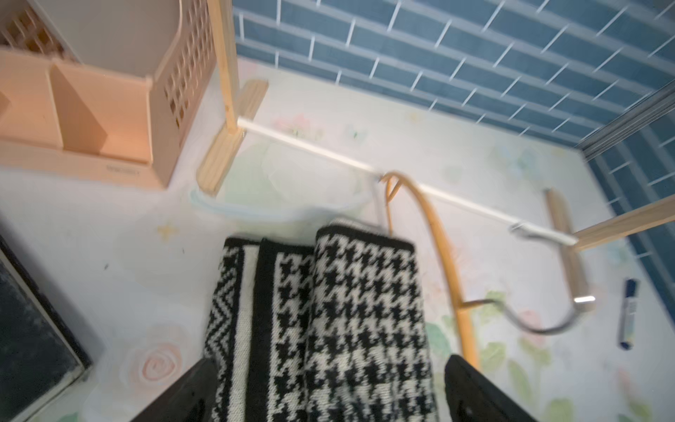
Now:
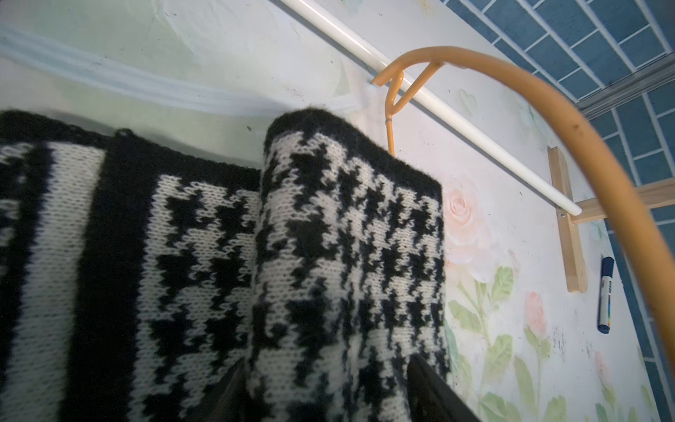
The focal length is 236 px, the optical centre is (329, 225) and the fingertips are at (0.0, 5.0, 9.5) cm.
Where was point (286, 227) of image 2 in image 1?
[322, 274]
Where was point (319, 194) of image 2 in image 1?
[335, 260]
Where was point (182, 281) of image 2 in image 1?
[287, 297]
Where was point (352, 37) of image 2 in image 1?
[360, 162]
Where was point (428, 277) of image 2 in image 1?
[404, 294]
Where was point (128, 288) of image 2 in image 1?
[269, 300]
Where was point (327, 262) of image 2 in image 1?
[338, 287]
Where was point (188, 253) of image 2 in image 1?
[288, 285]
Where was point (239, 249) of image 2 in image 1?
[308, 283]
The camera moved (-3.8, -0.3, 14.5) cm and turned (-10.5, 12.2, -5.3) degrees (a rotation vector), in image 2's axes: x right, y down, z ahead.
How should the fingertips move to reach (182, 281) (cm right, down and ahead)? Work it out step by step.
Match in image 1: (287, 297)
Lens distortion: small
Without the rotation = (287, 297) rotated by (10.5, -12.2, 5.3) degrees = (230, 248)
Shift in x = 230 - 182 = 48 px
Pixels from centre = 230 - 329 = -99 px
Depth = (focal length * move right - pixels from centre * move ahead) / shift = (236 * (-3.8) - (-99) * 14.5) / 48 = (-896.8 - (-1435.5)) / 48 = 538.7 / 48 = 11.2 cm
Right of the camera: about -6.9 cm
Down from the camera: about 2.5 cm
From the fingertips = (right, down, depth) - fingertips = (-6.9, 2.5, 11.2) - (0.0, 5.0, 9.5) = (-6.9, -2.5, 1.7) cm
Is that point where the fingertips would close? no
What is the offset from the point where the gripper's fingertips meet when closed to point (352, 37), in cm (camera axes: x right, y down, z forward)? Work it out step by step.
Match in image 1: (360, 162)
Lens distortion: small
Without the rotation = (360, 162) rotated by (10.5, -12.2, 5.3) degrees = (318, 114)
Shift in y = 114 - 37 = 77 px
Pixels from centre = 114 - 225 = -111 px
Depth = (focal length * move down - pixels from centre * move ahead) / shift = (236 * (-0.3) - (-111) * 14.5) / 77 = (-70.8 - (-1609.5)) / 77 = 1538.7 / 77 = 20.0 cm
Right of the camera: about 1.9 cm
Down from the camera: about -15.0 cm
From the fingertips = (right, down, depth) - fingertips = (1.9, -15.0, 20.0) - (0.0, 5.0, 9.5) = (1.9, -20.0, 10.5) cm
Is that point where the fingertips would close? no
